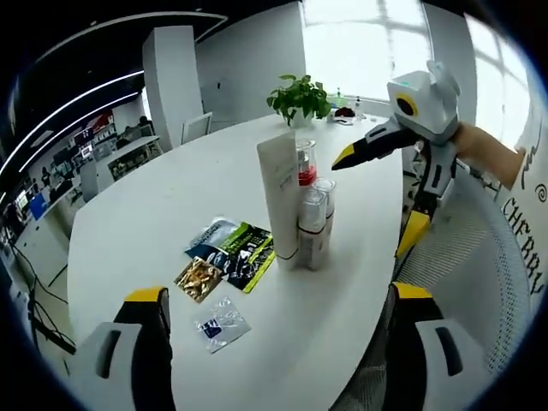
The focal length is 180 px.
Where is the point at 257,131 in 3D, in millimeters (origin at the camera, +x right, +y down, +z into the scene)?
(-126, -439, 1021)

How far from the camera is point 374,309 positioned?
186 mm

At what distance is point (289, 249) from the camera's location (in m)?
0.23

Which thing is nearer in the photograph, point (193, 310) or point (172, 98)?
point (193, 310)

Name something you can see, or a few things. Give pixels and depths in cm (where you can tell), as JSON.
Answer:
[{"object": "red collar", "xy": [305, 163], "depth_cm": 21.1}, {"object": "mesh chair", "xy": [479, 282]}, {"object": "small clear bag", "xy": [221, 324]}, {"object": "potted plant", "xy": [298, 96], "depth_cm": 86.7}, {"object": "round white table", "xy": [154, 223], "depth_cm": 37.3}, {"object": "tall white tube", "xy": [279, 200], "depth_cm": 18.1}]

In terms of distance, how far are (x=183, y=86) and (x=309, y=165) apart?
302.4 centimetres

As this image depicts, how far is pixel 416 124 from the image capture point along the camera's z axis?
13.8 cm

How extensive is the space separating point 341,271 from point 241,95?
126.65 inches

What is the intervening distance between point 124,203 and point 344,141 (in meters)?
0.93

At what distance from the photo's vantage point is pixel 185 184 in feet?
1.71

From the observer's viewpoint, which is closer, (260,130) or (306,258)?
(306,258)

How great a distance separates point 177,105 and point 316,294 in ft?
9.87

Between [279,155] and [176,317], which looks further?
[176,317]

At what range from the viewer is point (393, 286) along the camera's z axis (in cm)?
9.1

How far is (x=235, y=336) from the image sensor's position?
6.90 inches

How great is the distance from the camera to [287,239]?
0.713ft

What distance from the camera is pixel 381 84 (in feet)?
5.35

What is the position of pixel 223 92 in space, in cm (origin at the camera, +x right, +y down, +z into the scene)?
(-100.1, -205.8, 277.3)
